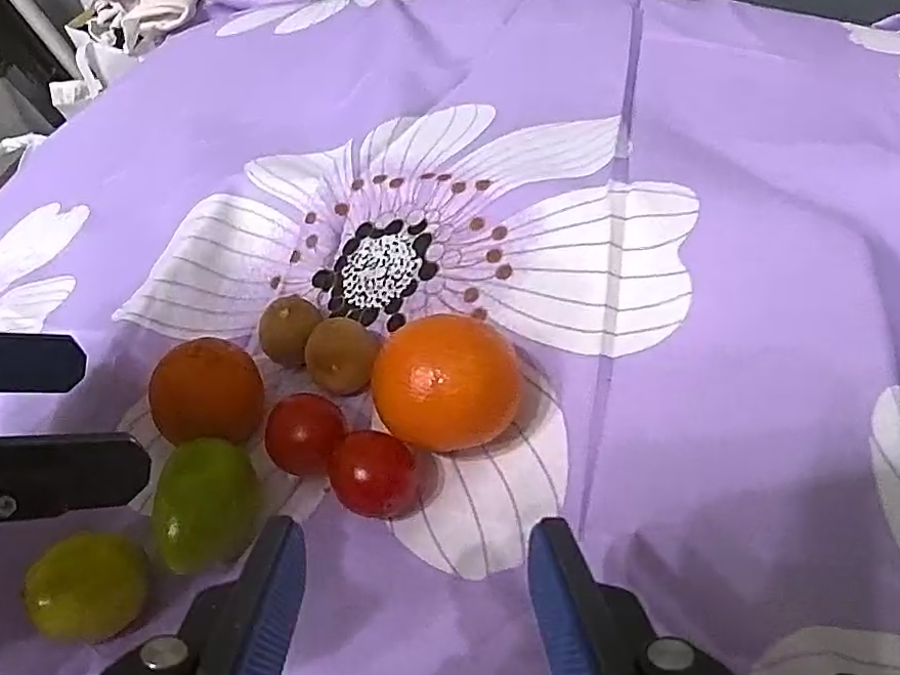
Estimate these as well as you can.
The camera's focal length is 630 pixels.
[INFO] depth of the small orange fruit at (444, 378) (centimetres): 17.9
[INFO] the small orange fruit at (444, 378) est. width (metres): 0.045
